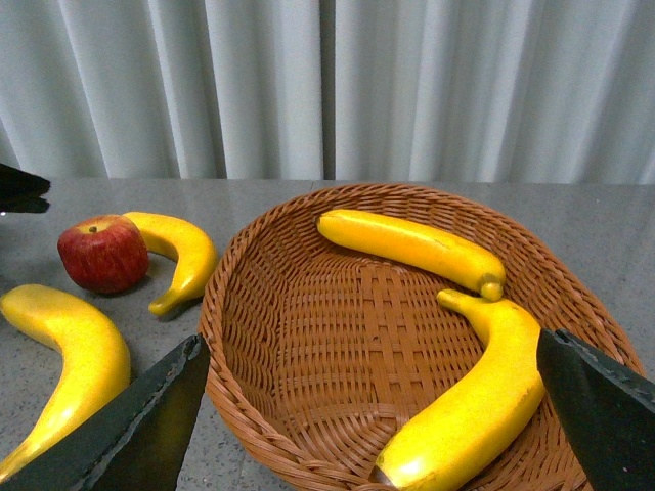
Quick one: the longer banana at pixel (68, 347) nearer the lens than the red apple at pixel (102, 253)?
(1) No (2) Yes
2
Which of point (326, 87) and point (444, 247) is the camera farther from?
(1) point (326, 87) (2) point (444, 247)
1
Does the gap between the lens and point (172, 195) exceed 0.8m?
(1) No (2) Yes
1
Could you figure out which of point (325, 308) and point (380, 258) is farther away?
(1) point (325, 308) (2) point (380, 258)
2
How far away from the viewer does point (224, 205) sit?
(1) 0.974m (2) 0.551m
2
